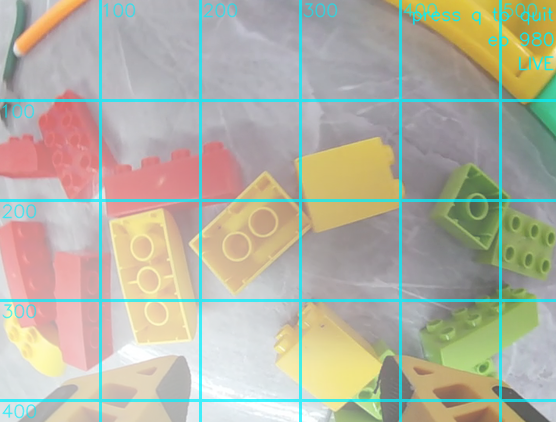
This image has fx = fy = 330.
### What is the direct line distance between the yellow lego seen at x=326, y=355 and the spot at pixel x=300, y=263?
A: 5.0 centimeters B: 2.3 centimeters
A

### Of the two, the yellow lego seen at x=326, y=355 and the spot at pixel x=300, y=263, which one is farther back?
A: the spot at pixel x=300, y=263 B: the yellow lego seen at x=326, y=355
A

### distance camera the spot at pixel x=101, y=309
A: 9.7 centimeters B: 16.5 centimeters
B

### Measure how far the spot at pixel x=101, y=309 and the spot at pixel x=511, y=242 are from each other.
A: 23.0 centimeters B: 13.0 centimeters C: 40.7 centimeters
A

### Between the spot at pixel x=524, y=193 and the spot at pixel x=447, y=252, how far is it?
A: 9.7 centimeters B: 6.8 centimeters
B

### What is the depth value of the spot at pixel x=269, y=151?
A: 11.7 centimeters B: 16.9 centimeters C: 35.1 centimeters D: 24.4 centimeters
B

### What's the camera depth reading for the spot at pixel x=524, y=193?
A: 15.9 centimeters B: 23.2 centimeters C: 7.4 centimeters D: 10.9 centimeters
A

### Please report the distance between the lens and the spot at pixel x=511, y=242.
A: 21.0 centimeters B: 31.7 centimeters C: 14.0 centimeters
C

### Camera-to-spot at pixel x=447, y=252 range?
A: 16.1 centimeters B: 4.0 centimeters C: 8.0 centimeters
A

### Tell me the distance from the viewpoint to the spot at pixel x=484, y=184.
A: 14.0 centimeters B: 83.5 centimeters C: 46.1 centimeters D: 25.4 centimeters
A

